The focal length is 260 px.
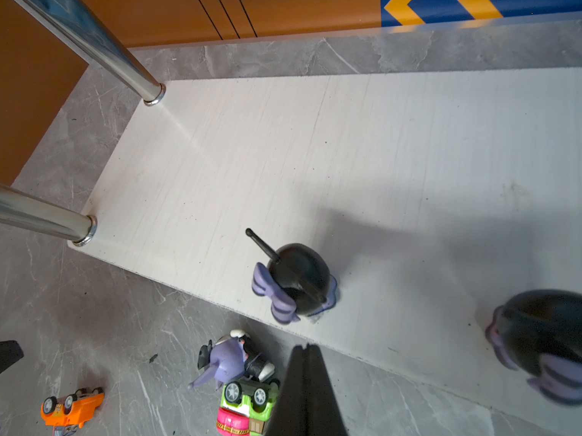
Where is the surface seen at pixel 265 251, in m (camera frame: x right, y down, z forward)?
(-0.012, 0.015, 0.131)

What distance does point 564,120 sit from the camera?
0.479 ft

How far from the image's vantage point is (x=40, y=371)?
317mm

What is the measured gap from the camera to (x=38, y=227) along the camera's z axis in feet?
0.77

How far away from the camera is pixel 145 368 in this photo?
269 millimetres

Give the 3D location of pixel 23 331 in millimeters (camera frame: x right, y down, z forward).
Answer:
(-340, 136, 350)

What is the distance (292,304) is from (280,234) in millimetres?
76

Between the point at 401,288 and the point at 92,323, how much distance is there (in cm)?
34.5

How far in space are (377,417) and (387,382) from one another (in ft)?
0.07

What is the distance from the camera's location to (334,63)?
317 millimetres

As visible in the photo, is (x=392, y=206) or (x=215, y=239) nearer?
(x=392, y=206)

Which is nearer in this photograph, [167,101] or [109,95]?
[167,101]

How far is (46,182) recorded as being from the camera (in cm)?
45.2

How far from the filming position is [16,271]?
0.40m

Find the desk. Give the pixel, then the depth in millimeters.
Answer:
[169,196], 244 millimeters

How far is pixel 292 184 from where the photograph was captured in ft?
0.66

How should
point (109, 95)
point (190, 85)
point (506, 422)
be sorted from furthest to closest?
point (109, 95) > point (190, 85) > point (506, 422)

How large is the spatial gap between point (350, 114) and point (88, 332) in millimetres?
361
